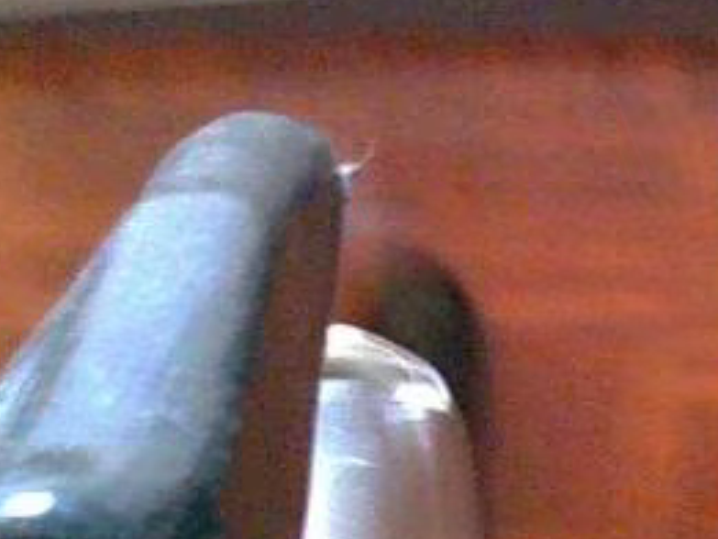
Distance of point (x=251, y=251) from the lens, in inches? 2.8 inches.
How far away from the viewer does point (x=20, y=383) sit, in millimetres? 64 millimetres.
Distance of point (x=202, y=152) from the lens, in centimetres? 8.2 centimetres.
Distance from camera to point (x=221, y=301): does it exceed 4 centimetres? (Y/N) Y.
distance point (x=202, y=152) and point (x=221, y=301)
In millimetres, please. 19 millimetres.
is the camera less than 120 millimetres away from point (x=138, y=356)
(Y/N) Y.
